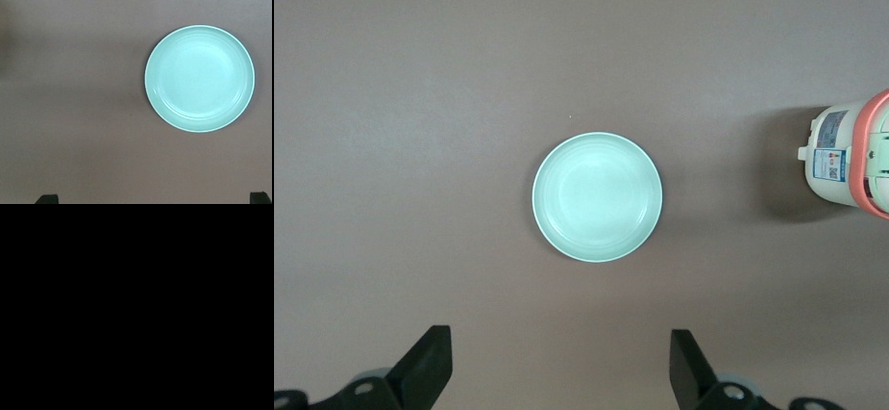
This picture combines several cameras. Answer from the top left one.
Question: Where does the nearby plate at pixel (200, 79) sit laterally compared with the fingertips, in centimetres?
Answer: 4.9 cm to the right.

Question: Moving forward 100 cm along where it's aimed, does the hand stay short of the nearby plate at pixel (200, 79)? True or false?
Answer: False

